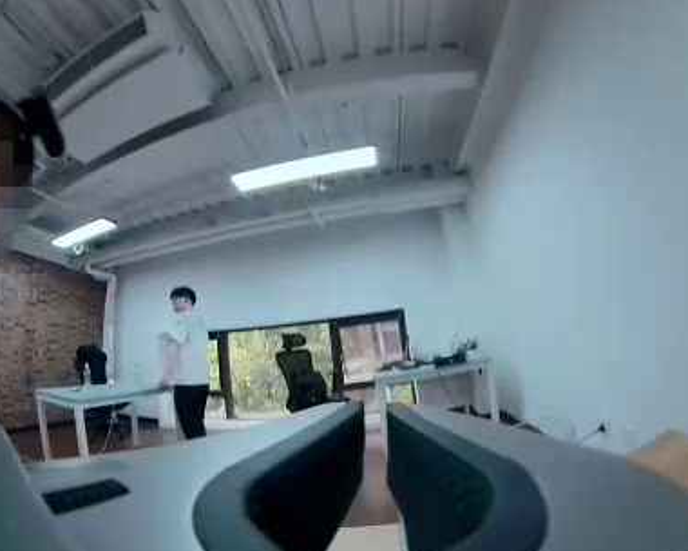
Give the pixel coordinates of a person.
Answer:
(180, 356)

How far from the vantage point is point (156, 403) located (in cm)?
344.2

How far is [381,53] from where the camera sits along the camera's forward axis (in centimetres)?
162.4

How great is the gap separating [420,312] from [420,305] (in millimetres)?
88

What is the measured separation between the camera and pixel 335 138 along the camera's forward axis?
2550 mm

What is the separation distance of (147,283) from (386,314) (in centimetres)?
372.6

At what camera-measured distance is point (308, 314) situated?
11.354ft

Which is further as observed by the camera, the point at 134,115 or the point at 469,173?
the point at 469,173

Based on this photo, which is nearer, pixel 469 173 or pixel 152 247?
pixel 469 173

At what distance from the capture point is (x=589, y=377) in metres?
1.103

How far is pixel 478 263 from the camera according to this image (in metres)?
2.693

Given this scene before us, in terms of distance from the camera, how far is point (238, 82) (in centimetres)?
176.8

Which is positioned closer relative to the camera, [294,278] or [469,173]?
[469,173]

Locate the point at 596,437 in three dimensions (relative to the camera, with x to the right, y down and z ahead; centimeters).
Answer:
(135.0, 90.7, 100.5)

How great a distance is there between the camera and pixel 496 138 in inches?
70.15

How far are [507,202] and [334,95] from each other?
4.941 feet

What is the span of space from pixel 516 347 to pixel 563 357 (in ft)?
2.141

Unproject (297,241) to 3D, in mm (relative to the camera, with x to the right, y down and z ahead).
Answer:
(-615, -442, 3601)
